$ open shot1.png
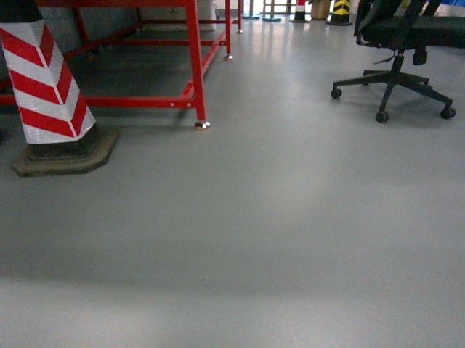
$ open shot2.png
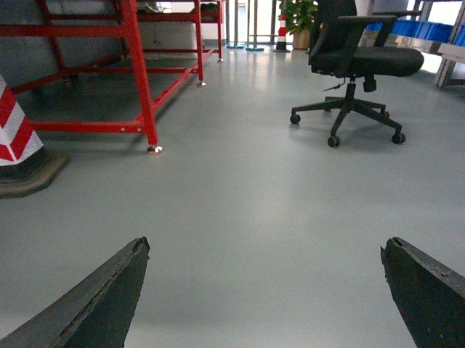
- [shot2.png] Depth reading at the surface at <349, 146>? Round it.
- 1.5 m
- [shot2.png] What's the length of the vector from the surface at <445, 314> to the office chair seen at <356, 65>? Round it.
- 1.5 m
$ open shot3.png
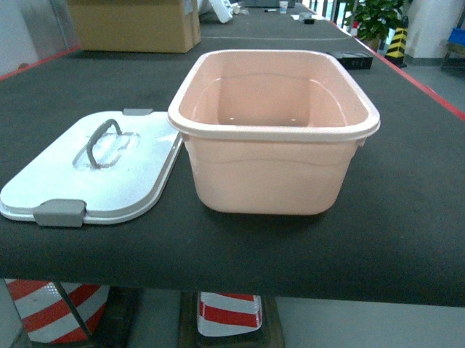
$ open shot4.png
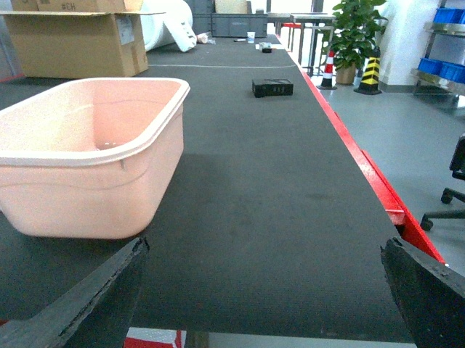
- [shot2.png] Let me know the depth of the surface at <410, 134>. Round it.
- 1.7 m
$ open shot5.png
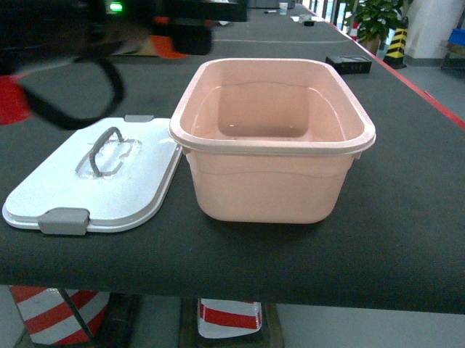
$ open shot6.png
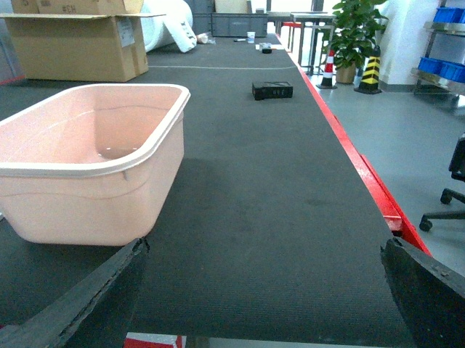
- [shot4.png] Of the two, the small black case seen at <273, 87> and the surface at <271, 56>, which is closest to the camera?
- the small black case seen at <273, 87>
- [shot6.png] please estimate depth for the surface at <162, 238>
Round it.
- 0.4 m
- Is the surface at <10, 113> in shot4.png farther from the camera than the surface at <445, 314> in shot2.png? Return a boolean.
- true
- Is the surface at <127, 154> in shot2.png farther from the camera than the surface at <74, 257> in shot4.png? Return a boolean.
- true
